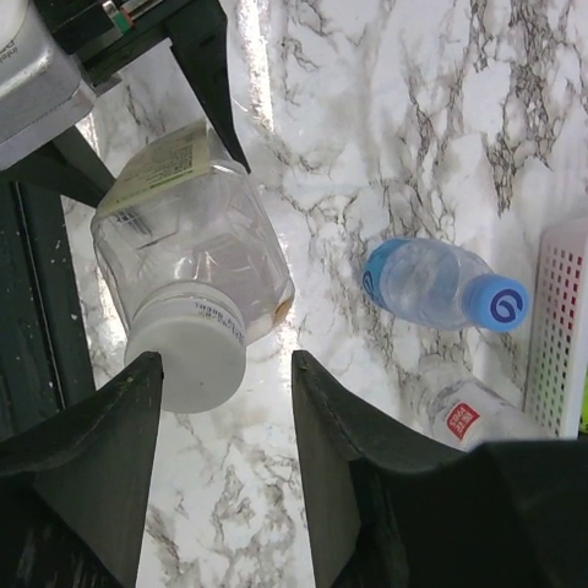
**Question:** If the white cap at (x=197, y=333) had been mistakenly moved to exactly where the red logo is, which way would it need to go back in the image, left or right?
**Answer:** left

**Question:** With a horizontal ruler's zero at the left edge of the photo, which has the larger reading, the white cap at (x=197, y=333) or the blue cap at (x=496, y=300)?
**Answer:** the blue cap

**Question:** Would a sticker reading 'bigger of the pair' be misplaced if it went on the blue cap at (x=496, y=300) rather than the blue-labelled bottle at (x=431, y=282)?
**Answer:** yes

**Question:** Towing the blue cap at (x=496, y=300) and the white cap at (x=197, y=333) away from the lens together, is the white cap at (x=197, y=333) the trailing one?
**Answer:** yes

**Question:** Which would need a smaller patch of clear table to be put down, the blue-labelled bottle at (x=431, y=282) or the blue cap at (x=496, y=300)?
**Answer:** the blue cap

